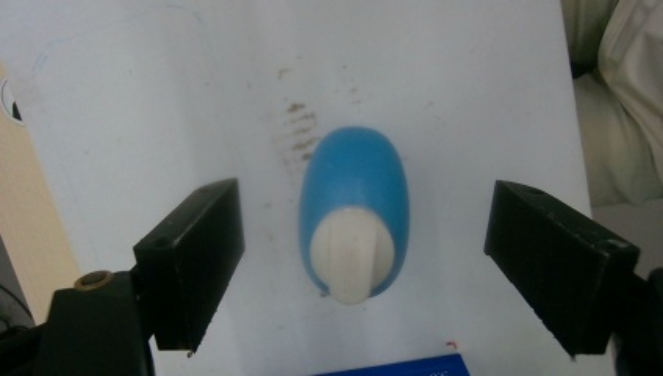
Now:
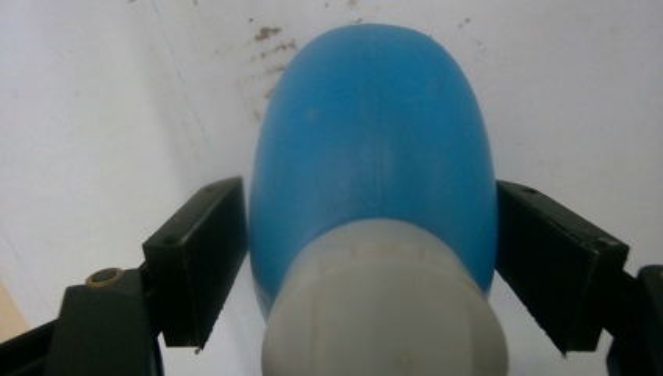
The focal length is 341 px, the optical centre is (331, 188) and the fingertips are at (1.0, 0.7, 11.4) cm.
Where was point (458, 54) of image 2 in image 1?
[424, 125]
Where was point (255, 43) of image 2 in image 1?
[287, 113]
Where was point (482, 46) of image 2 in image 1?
[441, 120]
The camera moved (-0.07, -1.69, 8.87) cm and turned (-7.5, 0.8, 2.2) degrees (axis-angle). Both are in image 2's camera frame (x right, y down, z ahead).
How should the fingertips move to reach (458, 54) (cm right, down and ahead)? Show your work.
Match in image 1: (424, 125)
Lens distortion: small
With the camera's turn undone = (424, 125) rotated by (7.5, -0.8, -2.2) degrees = (419, 74)
Parallax in x = 419 - 458 = -39 px
Pixels from centre = 419 - 331 = 88 px
Depth = (focal length * move right - pixels from centre * move ahead) / parallax = (341 * (-0.07) - 88 * 8.87) / (-39) = (-23.87 - 780.56) / (-39) = -804.43 / (-39) = 20.6 cm
Right of the camera = (x - centre x) * depth / focal length = (458 - 331) * 20.6 / 341 = 7.7 cm
Down from the camera = (y - centre y) * depth / focal length = (54 - 188) * 20.6 / 341 = -8.1 cm
Offset = (right, down, depth) - fingertips = (7.7, -8.1, 20.6) - (1.0, 0.7, 11.4) = (6.7, -8.8, 9.2) cm
If I closed now, would that point be between the fingertips? no
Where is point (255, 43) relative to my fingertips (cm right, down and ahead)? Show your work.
Match in image 1: (287, 113)
Lens distortion: small
With the camera's turn undone = (287, 113) rotated by (7.5, -0.8, -2.2) degrees = (277, 66)
Parallax in y = 66 - 43 = 23 px
Pixels from centre = 66 - 188 = -122 px
Depth = (focal length * move down - pixels from centre * move ahead) / parallax = (341 * (-1.69) - (-122) * 8.87) / 23 = (-576.29 - (-1082.14)) / 23 = 505.85 / 23 = 22.0 cm
Right of the camera = (x - centre x) * depth / focal length = (255 - 331) * 22.0 / 341 = -4.9 cm
Down from the camera = (y - centre y) * depth / focal length = (43 - 188) * 22.0 / 341 = -9.4 cm
Offset = (right, down, depth) - fingertips = (-4.9, -9.4, 22.0) - (1.0, 0.7, 11.4) = (-5.9, -10.1, 10.6) cm
If I closed now, would that point be between the fingertips? no
